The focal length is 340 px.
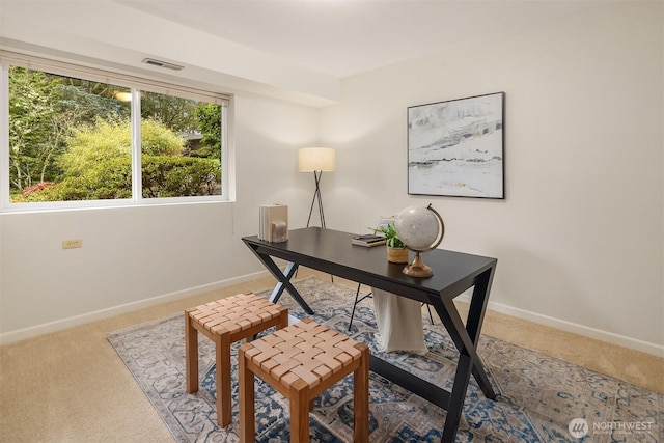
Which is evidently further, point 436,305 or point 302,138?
point 302,138

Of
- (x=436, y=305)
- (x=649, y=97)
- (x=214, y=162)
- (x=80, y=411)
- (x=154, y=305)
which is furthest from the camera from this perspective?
(x=214, y=162)

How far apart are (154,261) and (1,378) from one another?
1.29 metres

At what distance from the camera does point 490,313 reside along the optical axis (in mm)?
2910

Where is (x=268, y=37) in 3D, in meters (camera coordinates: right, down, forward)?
(-0.54, -1.55, 2.86)

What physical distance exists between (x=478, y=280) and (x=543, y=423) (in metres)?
0.71

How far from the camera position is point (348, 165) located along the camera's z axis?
4.01m

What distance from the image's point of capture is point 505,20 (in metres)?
2.52

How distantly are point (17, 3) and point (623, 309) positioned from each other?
4324mm

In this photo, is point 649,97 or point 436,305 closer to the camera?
point 436,305

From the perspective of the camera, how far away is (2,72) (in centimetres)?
239

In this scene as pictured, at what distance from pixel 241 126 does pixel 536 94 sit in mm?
2737

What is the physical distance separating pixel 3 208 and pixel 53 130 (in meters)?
0.68

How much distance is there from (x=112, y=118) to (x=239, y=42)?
128cm

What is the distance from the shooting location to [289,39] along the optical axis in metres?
2.90

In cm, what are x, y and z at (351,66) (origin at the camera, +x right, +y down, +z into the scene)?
(20, -163, 355)

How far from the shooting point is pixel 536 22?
2.54 m

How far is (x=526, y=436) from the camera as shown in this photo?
1525 mm

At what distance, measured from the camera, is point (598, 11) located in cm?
233

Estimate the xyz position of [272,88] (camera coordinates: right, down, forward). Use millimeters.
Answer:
(-602, -1341, 3412)

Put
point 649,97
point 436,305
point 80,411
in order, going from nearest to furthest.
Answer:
point 436,305 → point 80,411 → point 649,97

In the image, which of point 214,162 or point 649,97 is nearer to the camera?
point 649,97

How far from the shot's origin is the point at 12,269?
2.40 metres
